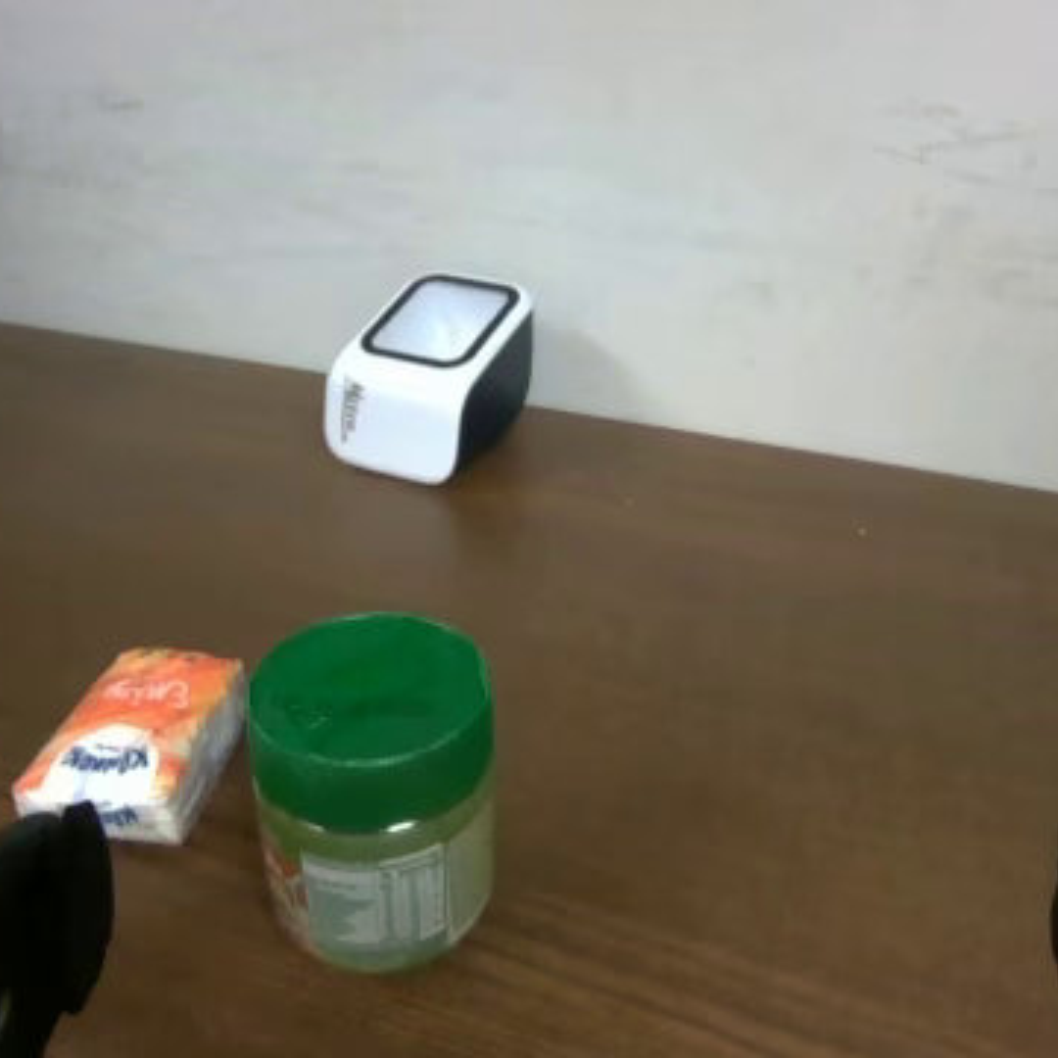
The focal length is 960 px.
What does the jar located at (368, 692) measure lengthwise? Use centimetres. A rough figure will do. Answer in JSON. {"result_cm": 10}
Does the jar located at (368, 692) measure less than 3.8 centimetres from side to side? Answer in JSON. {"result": false}
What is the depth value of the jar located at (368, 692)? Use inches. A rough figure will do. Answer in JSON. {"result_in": 10}
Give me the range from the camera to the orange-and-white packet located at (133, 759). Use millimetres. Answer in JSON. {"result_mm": 310}
